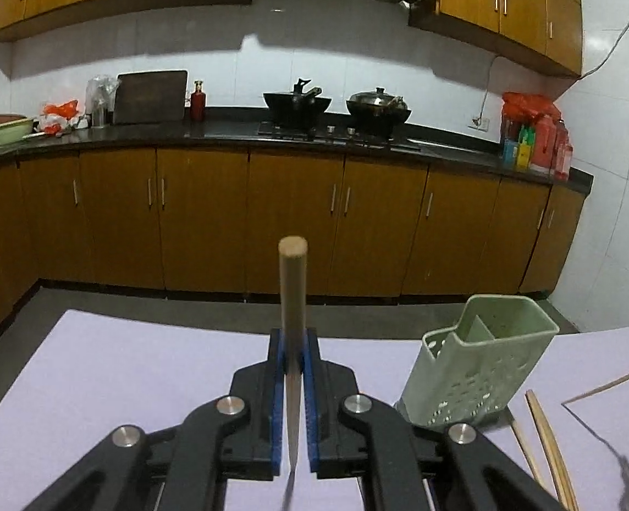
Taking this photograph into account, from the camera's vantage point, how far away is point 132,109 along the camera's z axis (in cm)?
154.2

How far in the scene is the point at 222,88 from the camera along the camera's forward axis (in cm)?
163.6

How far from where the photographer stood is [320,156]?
4.310 feet

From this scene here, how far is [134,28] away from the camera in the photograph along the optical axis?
139.5cm

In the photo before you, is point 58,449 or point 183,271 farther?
point 183,271

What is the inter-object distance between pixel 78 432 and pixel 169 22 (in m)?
1.97

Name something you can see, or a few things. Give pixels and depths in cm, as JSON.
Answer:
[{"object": "table", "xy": [119, 366], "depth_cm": 34.1}, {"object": "green holder", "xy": [481, 366], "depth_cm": 25.7}]

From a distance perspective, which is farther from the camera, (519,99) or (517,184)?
(519,99)

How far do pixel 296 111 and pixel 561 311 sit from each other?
6.620ft

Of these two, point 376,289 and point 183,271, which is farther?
point 376,289

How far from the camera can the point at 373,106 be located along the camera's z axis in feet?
4.76

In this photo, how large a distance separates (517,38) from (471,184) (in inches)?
37.34

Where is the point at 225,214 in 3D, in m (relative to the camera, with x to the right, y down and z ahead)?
(-0.369, -0.174, 1.368)

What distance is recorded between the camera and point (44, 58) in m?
1.32

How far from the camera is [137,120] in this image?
1.57 metres

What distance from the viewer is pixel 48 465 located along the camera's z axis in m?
0.20

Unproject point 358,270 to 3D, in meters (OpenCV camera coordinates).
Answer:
(0.208, 0.070, 1.575)

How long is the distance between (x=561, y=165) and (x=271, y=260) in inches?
68.91
